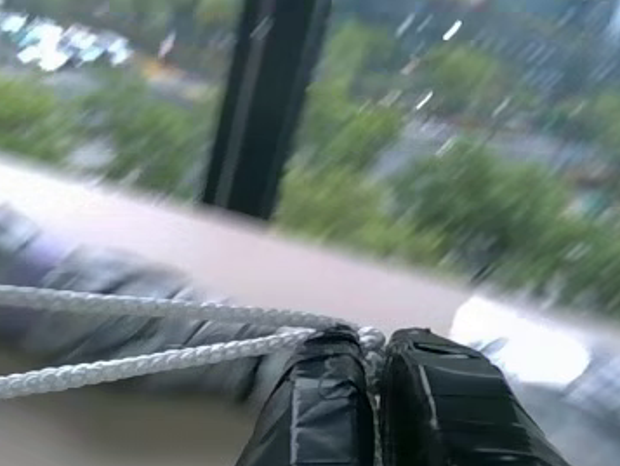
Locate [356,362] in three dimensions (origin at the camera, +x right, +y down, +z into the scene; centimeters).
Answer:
(0.6, 1.6, 8.3)

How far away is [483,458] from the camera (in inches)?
2.46

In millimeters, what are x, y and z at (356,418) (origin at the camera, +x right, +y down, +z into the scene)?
(5, 19, 70)

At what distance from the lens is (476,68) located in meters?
0.937

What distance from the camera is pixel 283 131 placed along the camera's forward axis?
0.801 metres

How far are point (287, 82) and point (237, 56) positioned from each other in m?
0.069

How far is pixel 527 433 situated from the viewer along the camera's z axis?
0.067 metres

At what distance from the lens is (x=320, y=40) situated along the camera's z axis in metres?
0.777

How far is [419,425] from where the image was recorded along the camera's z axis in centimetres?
7.0

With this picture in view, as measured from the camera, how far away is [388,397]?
0.275ft

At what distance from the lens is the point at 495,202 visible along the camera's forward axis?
1.001 metres

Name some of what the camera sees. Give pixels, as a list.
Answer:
- white cord (13, 385)

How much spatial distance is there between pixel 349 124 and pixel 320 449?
3.015ft
